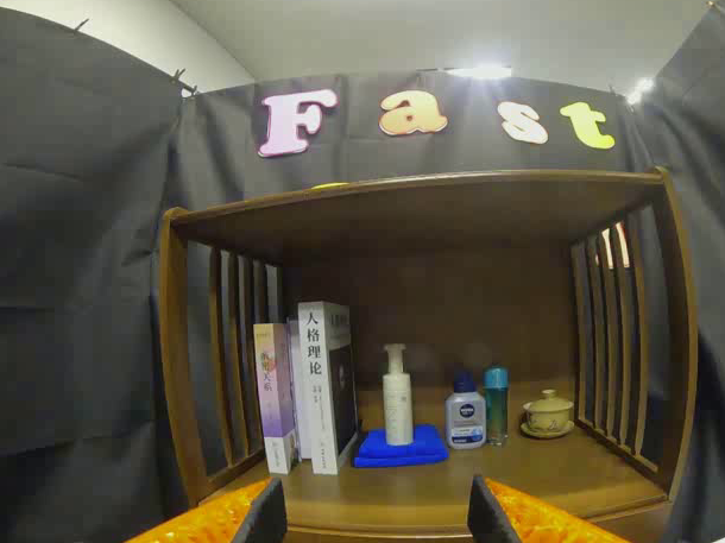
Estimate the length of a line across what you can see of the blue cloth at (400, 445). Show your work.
True size ≈ 12.2 cm
Edge pixels: (358, 450), (442, 442)
Size in pixels = √((442 − 358)² + (450 − 442)²) = 84 px
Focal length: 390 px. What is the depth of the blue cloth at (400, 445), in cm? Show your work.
Depth = focal length × true size ÷ size in pixels = 390 × 12.2 ÷ 84 = 56.6 cm
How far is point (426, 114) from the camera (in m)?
1.035
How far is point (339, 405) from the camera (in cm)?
55.7
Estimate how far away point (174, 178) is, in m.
1.074
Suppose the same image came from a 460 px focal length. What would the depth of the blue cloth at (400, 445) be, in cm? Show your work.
Depth = focal length × true size ÷ size in pixels = 460 × 12.2 ÷ 84 = 66.8 cm
